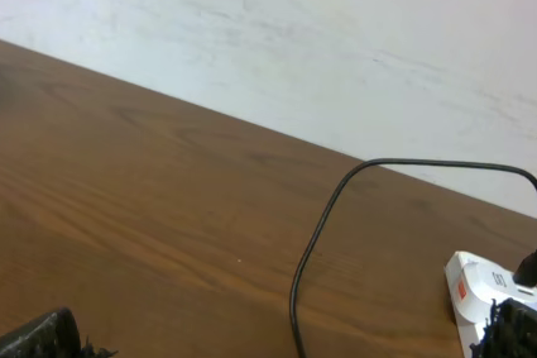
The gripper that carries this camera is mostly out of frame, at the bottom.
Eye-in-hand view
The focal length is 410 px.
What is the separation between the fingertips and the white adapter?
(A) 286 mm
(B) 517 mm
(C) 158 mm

(A) 286 mm

